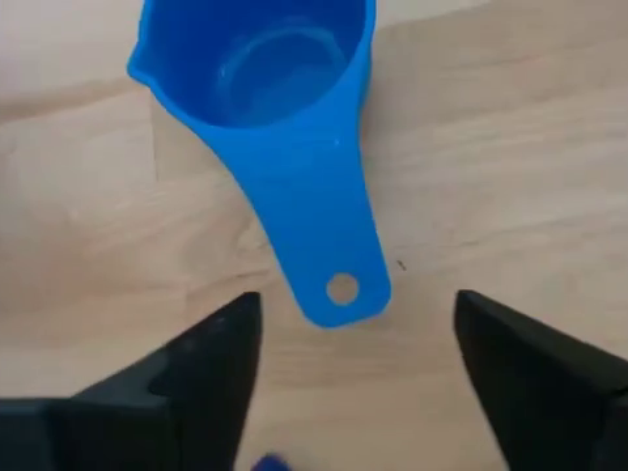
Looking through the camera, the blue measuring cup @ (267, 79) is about 18 cm away.
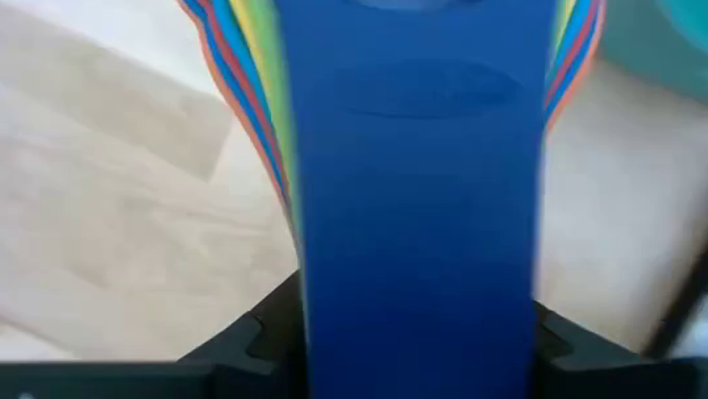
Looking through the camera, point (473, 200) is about 6 cm away.
